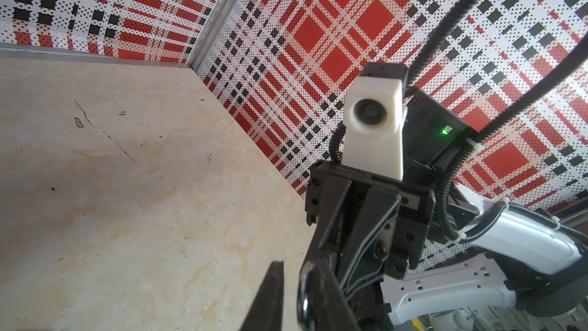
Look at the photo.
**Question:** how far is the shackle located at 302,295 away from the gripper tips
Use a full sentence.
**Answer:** Right now, the shackle located at 302,295 is 0.5 in from the gripper tips.

